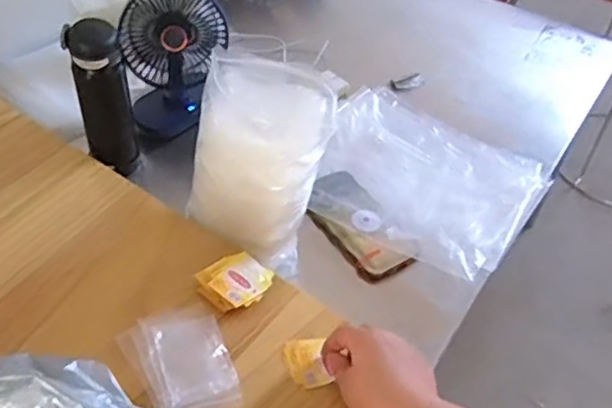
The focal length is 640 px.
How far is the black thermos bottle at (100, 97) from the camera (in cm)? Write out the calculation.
Edge pixels: (83, 18), (126, 176)
Actual size ≈ 20.3 cm
Size in pixels = √((126 - 83)² + (176 - 18)²) = 164 px
Depth = focal length × actual size / size in pixels = 640 × 20.3 / 164 = 79.2 cm
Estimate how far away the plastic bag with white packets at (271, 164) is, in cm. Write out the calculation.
Edge pixels: (304, 64), (255, 259)
Actual size ≈ 22.1 cm
Size in pixels = √((304 - 255)² + (259 - 64)²) = 201 px
Depth = focal length × actual size / size in pixels = 640 × 22.1 / 201 = 70.4 cm
